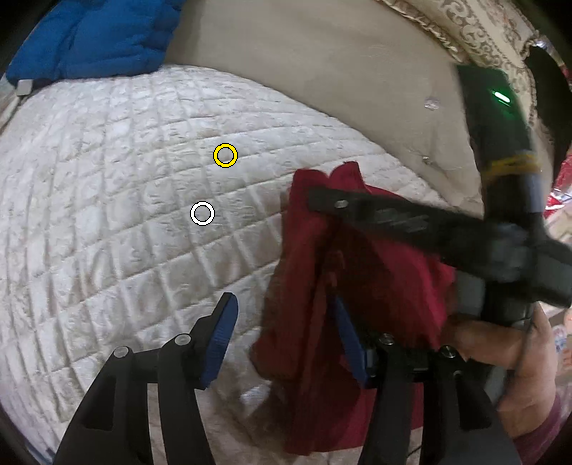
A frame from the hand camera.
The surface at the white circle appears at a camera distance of 16 centimetres.
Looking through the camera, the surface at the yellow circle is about 19 centimetres away.
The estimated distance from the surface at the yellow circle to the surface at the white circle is 7 centimetres.
